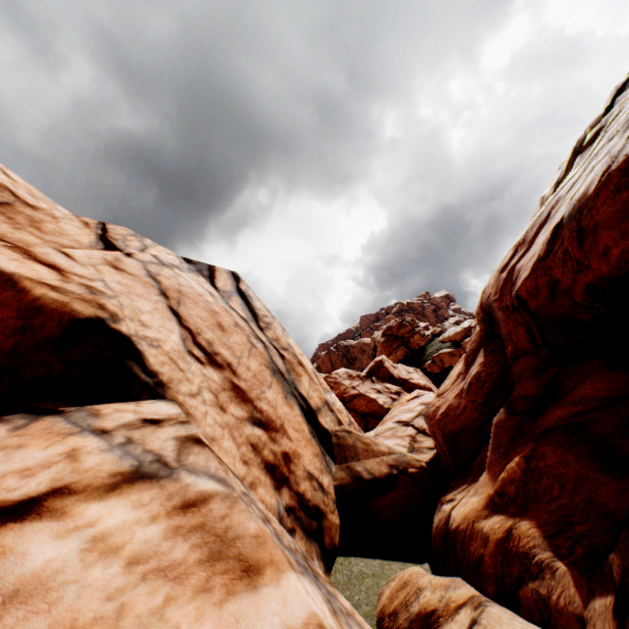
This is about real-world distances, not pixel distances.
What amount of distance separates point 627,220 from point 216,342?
31.8 ft

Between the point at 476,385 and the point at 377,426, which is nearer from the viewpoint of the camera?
the point at 476,385

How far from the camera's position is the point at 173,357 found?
7.68m

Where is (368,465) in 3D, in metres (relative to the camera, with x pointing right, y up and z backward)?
(1.94, -5.48, -11.41)

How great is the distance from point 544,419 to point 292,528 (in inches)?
255

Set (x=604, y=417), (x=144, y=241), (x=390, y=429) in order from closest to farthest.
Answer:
(x=604, y=417) → (x=144, y=241) → (x=390, y=429)

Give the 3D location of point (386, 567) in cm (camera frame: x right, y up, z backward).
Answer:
(202, -707, -878)

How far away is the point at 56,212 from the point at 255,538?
1158cm

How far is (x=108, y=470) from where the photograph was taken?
4055 mm

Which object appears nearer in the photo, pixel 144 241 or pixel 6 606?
pixel 6 606

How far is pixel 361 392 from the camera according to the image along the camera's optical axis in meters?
26.5

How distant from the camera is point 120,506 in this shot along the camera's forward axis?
3.58 metres

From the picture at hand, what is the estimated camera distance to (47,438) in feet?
14.4

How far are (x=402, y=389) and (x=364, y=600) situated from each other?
21.7m

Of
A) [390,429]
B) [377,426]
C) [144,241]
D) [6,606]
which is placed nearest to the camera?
[6,606]

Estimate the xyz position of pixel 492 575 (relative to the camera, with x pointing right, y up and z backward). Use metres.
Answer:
(3.01, -4.40, -5.31)

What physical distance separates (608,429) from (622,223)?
125 inches

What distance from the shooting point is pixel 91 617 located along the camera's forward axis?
2551 mm

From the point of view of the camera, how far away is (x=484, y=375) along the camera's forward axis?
10.1 metres

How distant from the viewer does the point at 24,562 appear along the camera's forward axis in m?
2.84

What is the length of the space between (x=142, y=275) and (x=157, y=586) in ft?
26.0

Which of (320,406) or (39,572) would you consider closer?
(39,572)

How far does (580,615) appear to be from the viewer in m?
3.83
